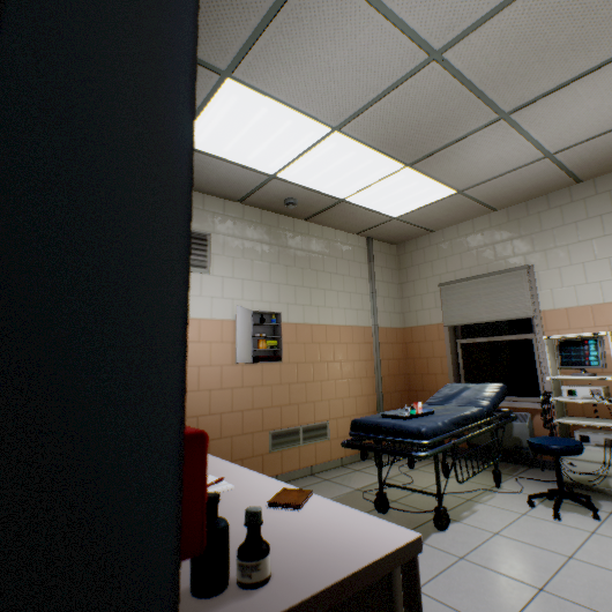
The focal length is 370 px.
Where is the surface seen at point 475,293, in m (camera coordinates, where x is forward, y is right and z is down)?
(5.02, 2.38, -0.18)

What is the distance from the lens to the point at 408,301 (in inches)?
237

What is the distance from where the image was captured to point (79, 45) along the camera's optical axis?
42 cm

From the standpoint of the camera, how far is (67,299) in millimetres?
379

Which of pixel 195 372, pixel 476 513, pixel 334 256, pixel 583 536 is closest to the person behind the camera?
pixel 583 536

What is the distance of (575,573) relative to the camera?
224 cm

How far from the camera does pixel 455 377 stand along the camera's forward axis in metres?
5.31

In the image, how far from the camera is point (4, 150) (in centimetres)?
36

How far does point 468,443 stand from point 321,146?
167 inches

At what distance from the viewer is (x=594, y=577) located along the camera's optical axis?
218 centimetres

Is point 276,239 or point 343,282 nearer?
point 276,239

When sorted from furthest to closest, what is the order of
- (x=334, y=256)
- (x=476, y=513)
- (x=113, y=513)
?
(x=334, y=256), (x=476, y=513), (x=113, y=513)

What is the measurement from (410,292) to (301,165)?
10.4ft

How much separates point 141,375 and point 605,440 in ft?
14.1

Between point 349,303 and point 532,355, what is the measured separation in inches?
98.6

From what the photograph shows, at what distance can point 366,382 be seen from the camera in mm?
5413

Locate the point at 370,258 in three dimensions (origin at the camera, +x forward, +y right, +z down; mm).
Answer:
(5780, 1035, -770)

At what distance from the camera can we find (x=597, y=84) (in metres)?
2.56

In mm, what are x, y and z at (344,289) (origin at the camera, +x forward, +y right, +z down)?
(5412, 588, -257)

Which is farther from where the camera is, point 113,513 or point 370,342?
point 370,342

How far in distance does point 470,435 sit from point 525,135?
277cm

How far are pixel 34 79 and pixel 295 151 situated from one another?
10.8ft
